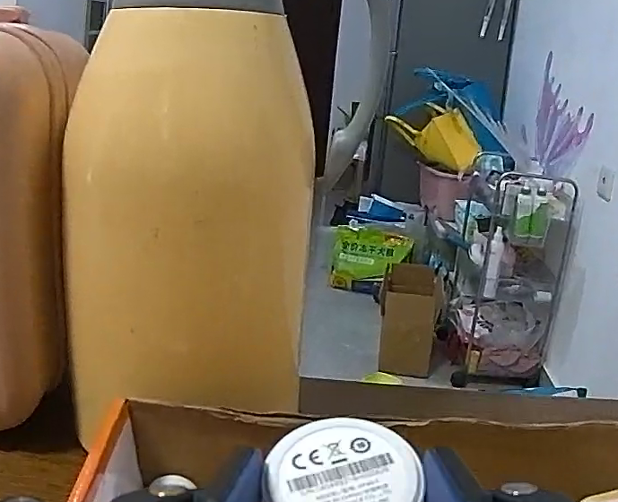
1. Which is more close to camera, the surface at (429,255) or the yellow thermos jug @ (188,201)?
The yellow thermos jug @ (188,201).
2. Estimate the distance that separates the white round disc @ (343,489) and the yellow thermos jug @ (188,201). Use cm.
About 20.9 cm.
3. distance from camera to the white round disc @ (343,489) in cm?
About 13.6 cm.
4. The open cardboard box @ (439,427) further away than the surface at (477,246)? Yes or no?
No.
